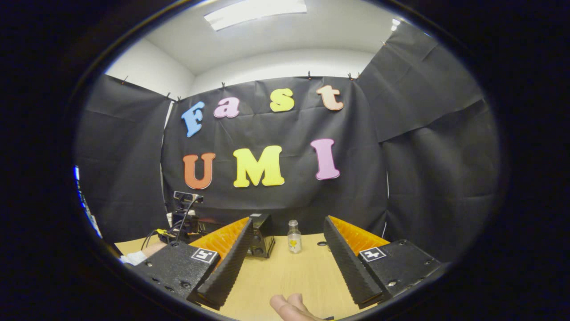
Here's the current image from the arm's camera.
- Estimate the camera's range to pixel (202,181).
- I'd estimate 36.1 in.
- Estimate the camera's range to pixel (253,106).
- I'd estimate 39.9 in.
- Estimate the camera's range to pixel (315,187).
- I'd estimate 35.0 in.
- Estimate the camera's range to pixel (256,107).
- I'd estimate 39.8 in.
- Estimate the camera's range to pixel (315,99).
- I'd estimate 39.5 in.
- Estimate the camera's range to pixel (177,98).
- I'd estimate 41.7 in.
